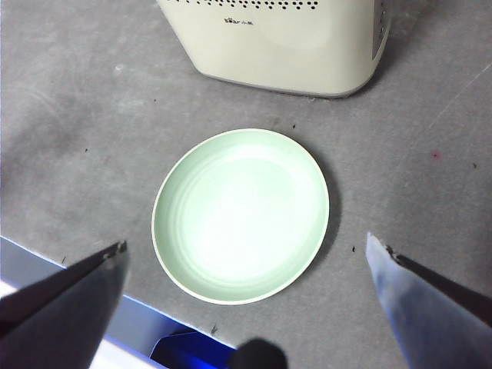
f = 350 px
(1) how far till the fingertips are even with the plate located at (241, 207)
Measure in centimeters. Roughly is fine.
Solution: 24 centimeters
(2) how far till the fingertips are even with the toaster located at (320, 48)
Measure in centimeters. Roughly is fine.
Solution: 25 centimeters
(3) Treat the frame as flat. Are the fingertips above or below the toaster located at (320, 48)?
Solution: below
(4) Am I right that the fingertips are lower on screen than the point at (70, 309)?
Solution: no
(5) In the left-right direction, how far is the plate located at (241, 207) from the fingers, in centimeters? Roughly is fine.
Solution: left: 1 centimeter
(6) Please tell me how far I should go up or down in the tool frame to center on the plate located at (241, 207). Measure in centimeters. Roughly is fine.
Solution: down: 10 centimeters
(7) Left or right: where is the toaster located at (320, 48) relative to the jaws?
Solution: right
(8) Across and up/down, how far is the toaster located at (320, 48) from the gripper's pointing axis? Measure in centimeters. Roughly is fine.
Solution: right: 7 centimeters and up: 7 centimeters
